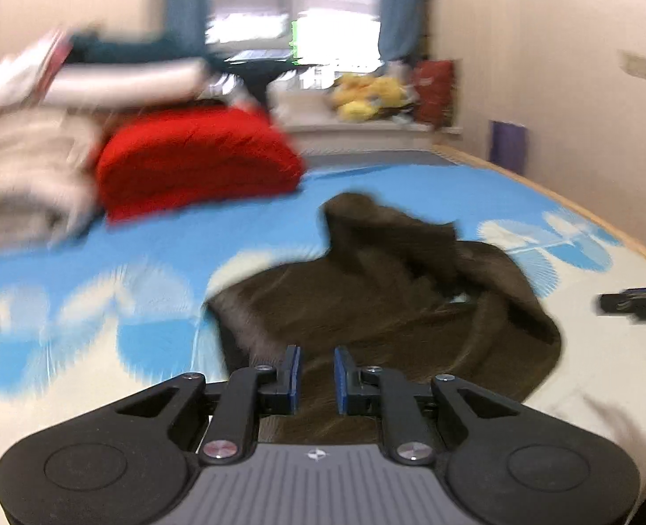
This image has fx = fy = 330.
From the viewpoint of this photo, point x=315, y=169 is 44.8 in away.
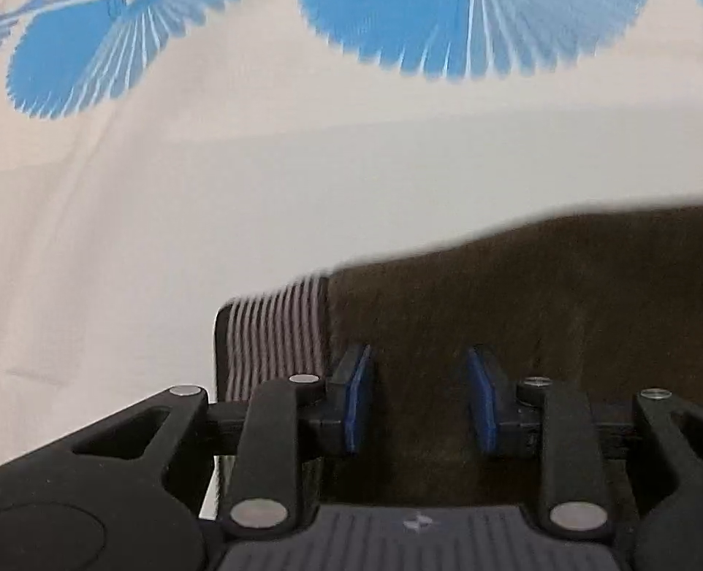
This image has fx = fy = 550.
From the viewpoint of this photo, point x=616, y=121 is 10.4 in away.
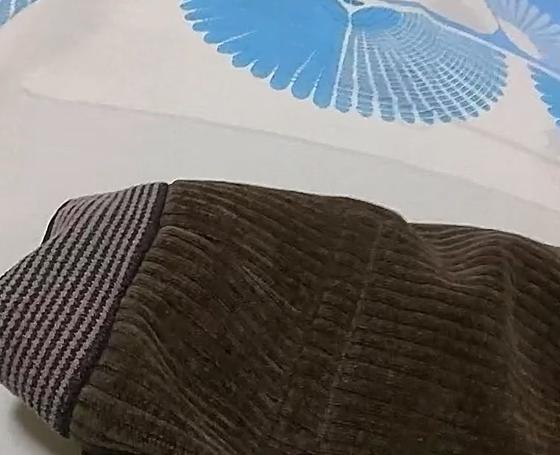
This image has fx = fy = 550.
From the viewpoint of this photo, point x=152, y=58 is 12.8 in away.
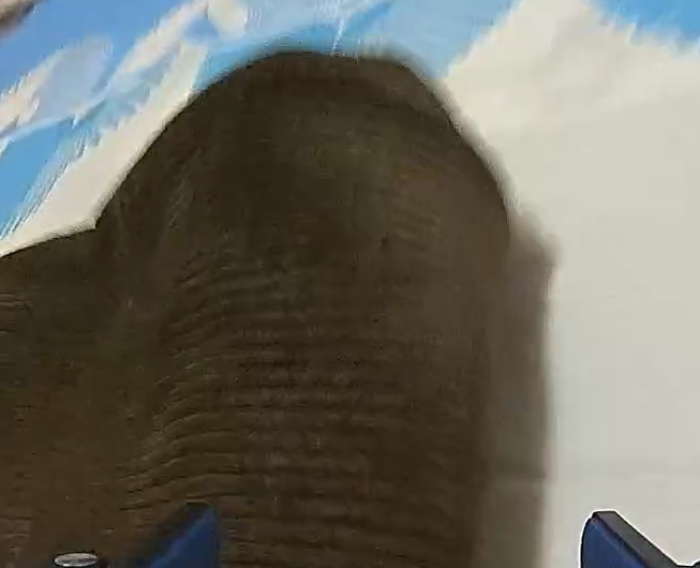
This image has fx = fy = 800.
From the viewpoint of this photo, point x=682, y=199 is 11.4 in away.
